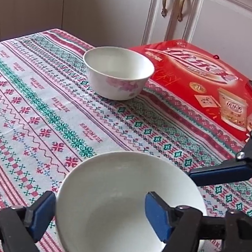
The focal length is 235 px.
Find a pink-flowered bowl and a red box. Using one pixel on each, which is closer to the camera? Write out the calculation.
Pink-flowered bowl: at (119, 71), depth ≈ 39.0 cm
Red box: at (198, 71), depth ≈ 51.0 cm
Depths: 39.0 < 51.0
Closer to the camera: pink-flowered bowl
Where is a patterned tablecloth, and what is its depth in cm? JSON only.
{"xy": [28, 124], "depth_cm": 29.9}
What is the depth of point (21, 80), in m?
0.370
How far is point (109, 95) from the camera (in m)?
0.339
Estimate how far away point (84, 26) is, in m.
1.070
